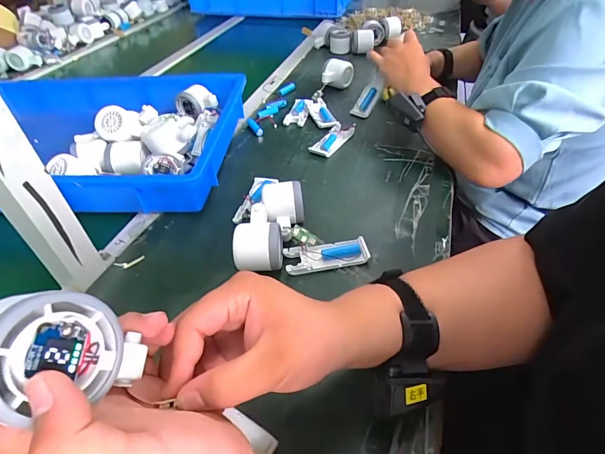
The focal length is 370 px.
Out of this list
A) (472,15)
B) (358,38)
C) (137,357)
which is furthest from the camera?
(472,15)

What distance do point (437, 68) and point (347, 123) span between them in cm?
27.4

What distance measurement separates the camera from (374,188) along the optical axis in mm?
580

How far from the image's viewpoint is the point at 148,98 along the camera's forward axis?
0.792 m

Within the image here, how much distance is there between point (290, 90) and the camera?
0.842 metres

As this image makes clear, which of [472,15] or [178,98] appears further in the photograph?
[472,15]

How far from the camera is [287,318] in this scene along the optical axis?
24.5 centimetres

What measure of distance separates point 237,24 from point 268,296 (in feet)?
3.935

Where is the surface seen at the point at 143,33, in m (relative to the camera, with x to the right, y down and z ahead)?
(-0.595, -0.725, 1.379)

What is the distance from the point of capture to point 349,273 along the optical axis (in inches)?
17.85

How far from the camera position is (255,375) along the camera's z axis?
0.725 ft

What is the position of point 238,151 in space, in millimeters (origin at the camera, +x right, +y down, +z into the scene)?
(-115, -135, 661)

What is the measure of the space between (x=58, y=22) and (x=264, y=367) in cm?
138.3

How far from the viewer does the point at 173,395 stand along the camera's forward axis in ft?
0.731

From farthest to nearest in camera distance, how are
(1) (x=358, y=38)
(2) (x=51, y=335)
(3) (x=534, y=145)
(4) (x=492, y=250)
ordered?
(1) (x=358, y=38) > (3) (x=534, y=145) > (4) (x=492, y=250) > (2) (x=51, y=335)

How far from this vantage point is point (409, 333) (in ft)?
0.961

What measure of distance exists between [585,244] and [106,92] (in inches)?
33.62

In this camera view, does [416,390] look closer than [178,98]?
Yes

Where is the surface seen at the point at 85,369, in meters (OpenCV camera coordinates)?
(-0.105, 0.069, 0.179)

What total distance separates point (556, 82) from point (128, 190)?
1.915 feet

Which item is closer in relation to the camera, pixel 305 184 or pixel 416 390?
pixel 416 390

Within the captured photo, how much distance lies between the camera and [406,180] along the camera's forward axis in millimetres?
590

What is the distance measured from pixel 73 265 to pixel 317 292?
0.911ft
